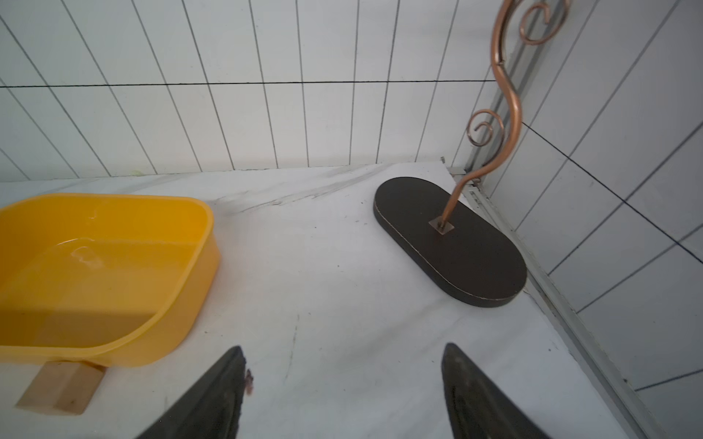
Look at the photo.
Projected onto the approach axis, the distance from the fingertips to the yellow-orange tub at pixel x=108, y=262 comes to 178 mm.
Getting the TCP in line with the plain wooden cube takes 218 mm left and 108 mm down.
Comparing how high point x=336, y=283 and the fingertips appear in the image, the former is higher.
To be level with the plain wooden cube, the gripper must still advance 49 mm.
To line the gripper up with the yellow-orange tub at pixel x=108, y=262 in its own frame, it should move 282 mm left and 89 mm down.
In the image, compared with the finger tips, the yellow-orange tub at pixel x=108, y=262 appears higher.
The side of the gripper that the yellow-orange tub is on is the left.
